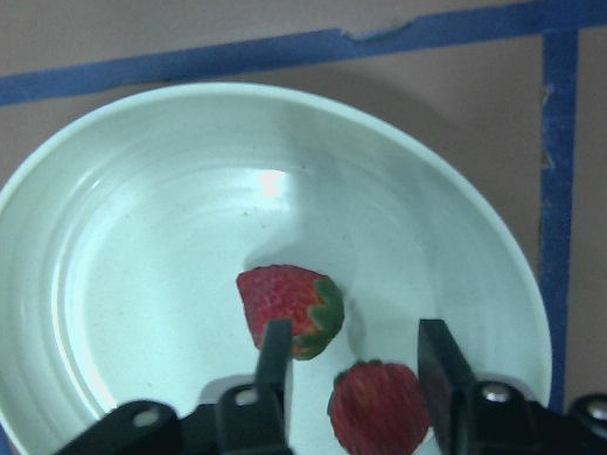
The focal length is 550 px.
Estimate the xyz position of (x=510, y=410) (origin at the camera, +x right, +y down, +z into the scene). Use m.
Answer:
(0.040, 0.035, 0.105)

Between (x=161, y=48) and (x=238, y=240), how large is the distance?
6.7 cm

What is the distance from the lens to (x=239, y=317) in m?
0.200

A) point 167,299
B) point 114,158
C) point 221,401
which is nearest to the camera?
point 221,401

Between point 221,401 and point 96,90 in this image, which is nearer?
point 221,401

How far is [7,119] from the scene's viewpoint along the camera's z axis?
193mm

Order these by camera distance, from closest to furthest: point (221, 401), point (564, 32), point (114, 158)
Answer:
point (221, 401) → point (564, 32) → point (114, 158)

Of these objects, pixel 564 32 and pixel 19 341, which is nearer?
pixel 564 32

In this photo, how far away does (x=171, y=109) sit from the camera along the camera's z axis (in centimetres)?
16.7

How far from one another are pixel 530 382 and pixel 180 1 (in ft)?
0.539

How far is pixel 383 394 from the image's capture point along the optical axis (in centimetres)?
16.6

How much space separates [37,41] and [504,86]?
0.150 m

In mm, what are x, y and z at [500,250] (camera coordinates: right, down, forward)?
(59, 7, 161)

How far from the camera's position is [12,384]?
21.2 cm

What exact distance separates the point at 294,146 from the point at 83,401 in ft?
0.450

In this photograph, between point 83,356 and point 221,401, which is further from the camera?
point 83,356

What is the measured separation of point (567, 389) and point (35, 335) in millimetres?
199

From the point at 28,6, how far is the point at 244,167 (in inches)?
3.41

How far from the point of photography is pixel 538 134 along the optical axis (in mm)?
167

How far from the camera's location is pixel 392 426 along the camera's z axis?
0.540 feet

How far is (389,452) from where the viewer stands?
0.168 m

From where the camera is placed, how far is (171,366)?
213 millimetres

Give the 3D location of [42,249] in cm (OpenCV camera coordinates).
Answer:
(-9.1, 0.8, 19.4)
